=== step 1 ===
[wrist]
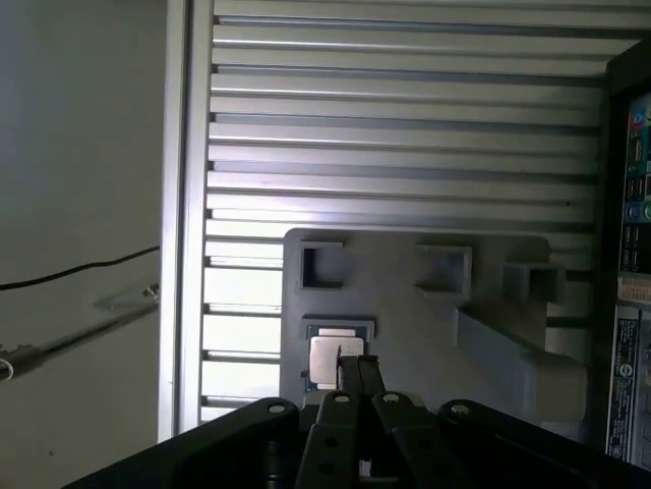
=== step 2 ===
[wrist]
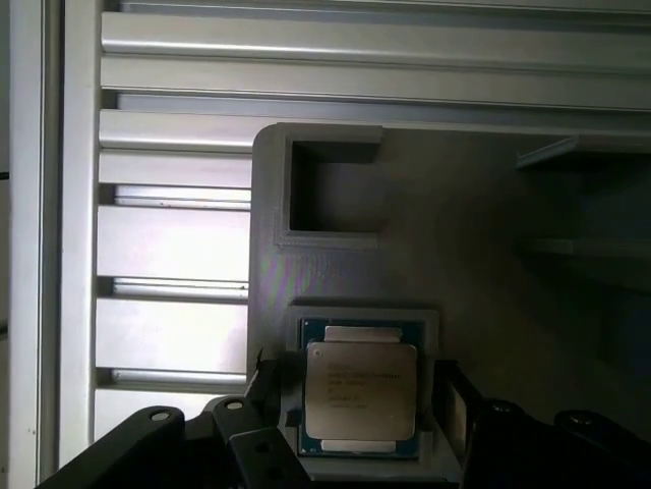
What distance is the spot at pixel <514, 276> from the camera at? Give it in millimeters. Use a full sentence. The camera is separated from the spot at pixel <514, 276> by 164 mm.
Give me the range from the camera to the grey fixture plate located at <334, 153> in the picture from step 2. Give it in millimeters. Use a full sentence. The depth of the grey fixture plate located at <334, 153> in the picture from step 2 is 145 mm.
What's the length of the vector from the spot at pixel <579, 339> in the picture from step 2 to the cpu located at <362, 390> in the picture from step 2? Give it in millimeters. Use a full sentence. The cpu located at <362, 390> in the picture from step 2 lies at a distance from the spot at pixel <579, 339> in the picture from step 2 of about 94 mm.
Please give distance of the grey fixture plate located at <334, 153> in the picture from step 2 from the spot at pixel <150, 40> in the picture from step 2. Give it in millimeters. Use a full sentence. From the grey fixture plate located at <334, 153> in the picture from step 2 to the spot at pixel <150, 40> in the picture from step 2 it is 95 mm.
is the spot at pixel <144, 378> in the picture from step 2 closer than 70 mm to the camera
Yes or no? no
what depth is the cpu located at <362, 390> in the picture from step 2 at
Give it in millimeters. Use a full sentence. The distance between the camera and the cpu located at <362, 390> in the picture from step 2 comes out to 151 mm.
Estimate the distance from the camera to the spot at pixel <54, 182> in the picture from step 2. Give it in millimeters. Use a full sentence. In camera coordinates, the spot at pixel <54, 182> in the picture from step 2 has a depth of 170 mm.
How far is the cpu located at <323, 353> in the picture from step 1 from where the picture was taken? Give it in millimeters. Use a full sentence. The camera depth at the cpu located at <323, 353> in the picture from step 1 is 316 mm.
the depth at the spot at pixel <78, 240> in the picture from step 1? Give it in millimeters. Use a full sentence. The distance between the lens and the spot at pixel <78, 240> in the picture from step 1 is 1179 mm.
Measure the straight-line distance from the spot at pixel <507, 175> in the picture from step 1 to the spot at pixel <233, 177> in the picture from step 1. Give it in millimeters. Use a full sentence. From the spot at pixel <507, 175> in the picture from step 1 to the spot at pixel <233, 177> in the picture from step 1 it is 226 mm.
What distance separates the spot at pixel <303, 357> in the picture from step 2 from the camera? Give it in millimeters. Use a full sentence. Relative to the camera, the spot at pixel <303, 357> in the picture from step 2 sits at a depth of 154 mm.
